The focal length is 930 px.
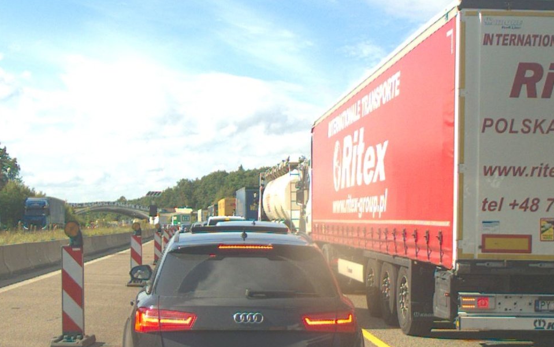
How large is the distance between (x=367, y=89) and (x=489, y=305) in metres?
6.35

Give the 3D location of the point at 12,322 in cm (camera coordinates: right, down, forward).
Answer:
(-403, 216, 1400)

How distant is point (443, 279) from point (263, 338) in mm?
5099

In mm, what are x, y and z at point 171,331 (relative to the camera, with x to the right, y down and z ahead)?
(-723, 1038, 6371)

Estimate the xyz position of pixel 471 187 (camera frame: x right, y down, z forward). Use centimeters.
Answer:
(216, 15, 1048)

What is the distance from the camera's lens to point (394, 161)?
14.1 metres

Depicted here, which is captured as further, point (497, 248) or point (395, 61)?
point (395, 61)

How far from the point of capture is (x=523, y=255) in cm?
1038

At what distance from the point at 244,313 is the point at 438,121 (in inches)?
207

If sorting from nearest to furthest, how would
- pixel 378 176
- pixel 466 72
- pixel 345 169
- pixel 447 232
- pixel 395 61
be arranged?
pixel 466 72
pixel 447 232
pixel 395 61
pixel 378 176
pixel 345 169

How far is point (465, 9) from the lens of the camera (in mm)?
10455

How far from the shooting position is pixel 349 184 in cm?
1813

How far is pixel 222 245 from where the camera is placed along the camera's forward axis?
6.81m

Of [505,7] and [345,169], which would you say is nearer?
[505,7]

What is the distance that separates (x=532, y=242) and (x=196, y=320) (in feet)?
17.2

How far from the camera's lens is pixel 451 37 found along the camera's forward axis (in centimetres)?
1082

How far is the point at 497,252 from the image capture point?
34.0ft

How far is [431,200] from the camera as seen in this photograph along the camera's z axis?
1033cm

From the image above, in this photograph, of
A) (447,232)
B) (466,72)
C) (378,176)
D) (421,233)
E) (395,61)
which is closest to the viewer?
(466,72)

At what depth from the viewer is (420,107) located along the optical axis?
12580 millimetres

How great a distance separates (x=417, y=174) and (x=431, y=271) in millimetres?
2485

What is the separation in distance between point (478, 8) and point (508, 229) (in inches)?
93.6

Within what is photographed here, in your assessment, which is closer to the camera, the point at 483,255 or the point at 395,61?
the point at 483,255
